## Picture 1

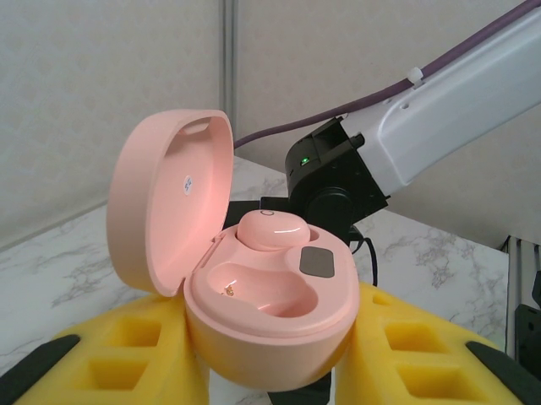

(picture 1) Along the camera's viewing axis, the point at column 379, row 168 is 23.5 cm out.
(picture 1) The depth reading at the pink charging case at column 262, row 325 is 6.1 cm.
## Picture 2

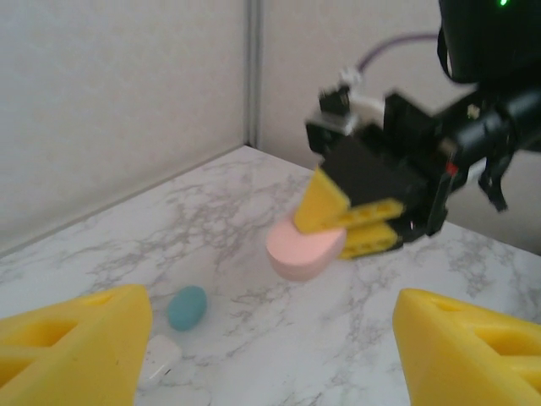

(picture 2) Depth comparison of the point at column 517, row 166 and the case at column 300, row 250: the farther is the point at column 517, row 166.
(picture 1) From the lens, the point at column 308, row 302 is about 7.2 cm away.
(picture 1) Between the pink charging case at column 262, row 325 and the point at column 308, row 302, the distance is 1.5 cm.
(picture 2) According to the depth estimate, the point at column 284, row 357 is 40.1 cm from the camera.
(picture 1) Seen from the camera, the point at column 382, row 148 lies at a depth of 22.9 cm.
